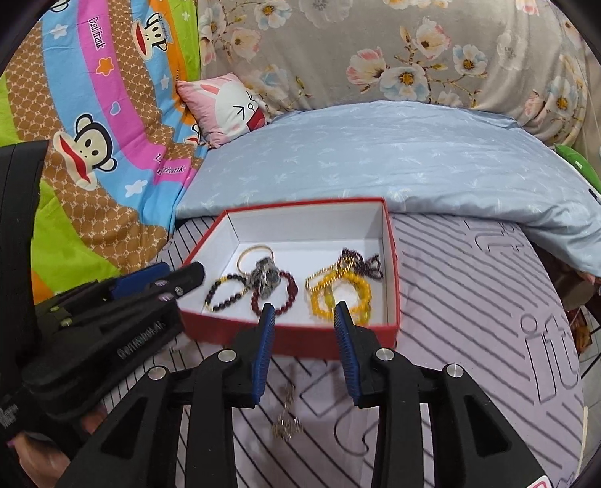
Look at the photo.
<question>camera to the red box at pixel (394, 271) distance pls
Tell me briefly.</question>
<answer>It's roughly 187 mm from the lens.</answer>
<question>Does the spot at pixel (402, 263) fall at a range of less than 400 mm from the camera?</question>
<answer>yep</answer>
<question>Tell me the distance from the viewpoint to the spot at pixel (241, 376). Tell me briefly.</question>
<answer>Estimated at 69 mm.</answer>
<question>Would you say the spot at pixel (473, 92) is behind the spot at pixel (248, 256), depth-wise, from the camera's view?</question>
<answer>yep</answer>
